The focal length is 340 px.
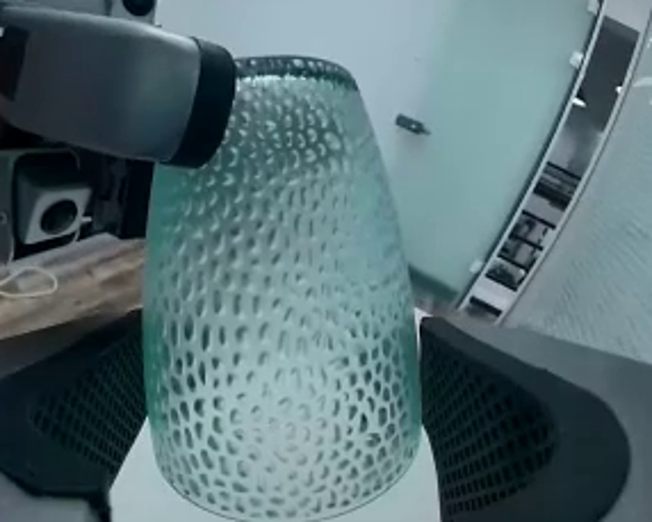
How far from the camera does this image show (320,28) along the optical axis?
76.20 inches

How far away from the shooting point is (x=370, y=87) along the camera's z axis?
1994mm

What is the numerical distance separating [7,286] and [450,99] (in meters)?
2.441

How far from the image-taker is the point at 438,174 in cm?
206.1

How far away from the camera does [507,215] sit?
200.2cm

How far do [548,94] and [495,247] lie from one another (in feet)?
3.132

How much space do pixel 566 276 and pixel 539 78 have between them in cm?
129.1

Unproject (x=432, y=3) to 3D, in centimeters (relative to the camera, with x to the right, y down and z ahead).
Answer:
(69.3, -146.9, 163.1)

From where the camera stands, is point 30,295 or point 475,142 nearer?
point 30,295

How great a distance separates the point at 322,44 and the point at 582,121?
494.4cm

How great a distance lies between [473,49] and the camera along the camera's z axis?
1.669 meters

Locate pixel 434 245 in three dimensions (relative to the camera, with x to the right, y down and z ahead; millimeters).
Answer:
(705, -85, 2264)

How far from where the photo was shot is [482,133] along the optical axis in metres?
1.859

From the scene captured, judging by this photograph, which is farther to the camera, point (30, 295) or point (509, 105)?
point (509, 105)

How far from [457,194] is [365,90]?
34.65 inches

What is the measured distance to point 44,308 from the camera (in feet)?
3.774

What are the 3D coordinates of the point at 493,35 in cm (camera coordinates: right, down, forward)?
(101.2, -120.2, 159.3)

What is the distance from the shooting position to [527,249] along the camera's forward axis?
2.390 metres

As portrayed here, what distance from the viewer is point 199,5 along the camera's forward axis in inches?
85.37

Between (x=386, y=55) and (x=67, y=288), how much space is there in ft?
7.052
